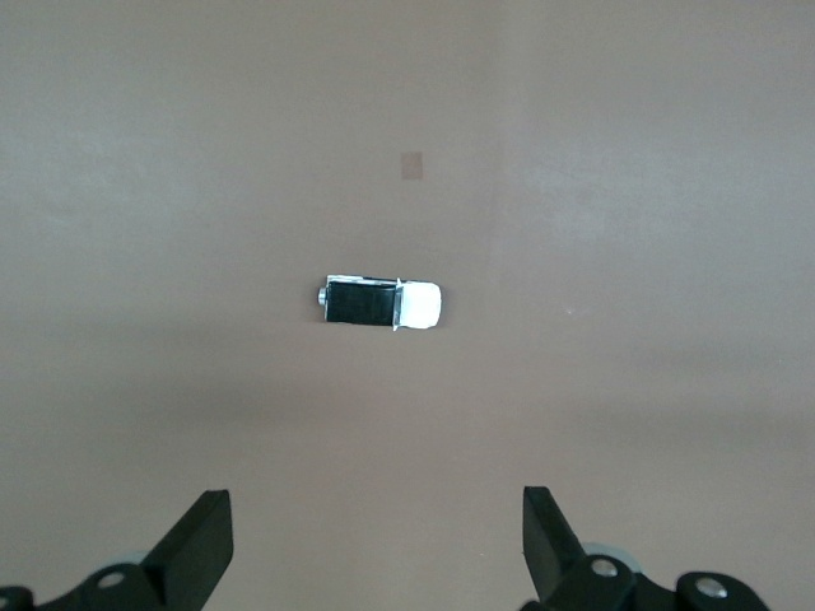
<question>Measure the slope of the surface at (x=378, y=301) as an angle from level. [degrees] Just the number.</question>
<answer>5</answer>
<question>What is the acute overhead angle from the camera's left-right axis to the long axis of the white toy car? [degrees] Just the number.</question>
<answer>4</answer>
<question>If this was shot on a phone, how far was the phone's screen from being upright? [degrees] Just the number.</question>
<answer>83</answer>
